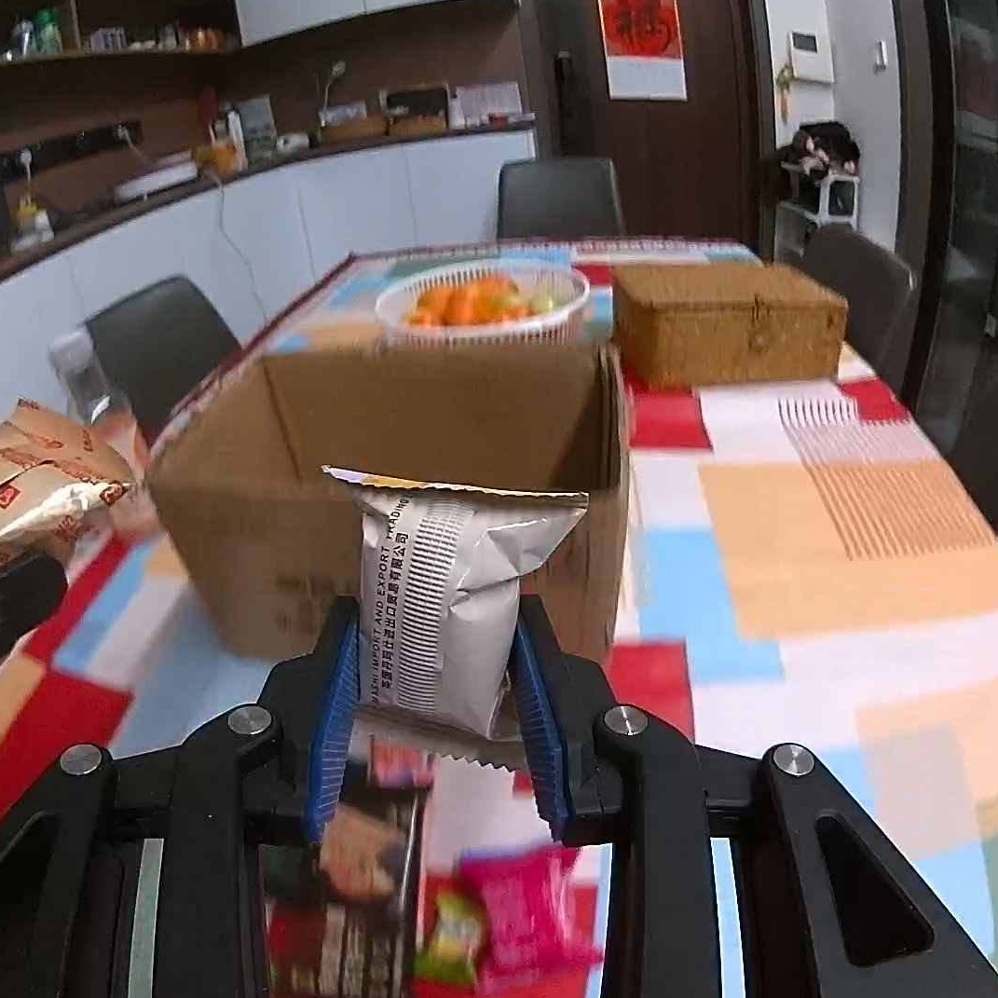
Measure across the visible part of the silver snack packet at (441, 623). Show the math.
True size ≈ 4.4 cm
Opposite edges: (432, 717), (456, 484)
Size in the image = √((456 − 432)² + (717 − 484)²) = 234 px
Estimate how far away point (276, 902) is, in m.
0.21
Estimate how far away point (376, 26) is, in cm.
178.3
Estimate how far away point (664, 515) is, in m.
0.41
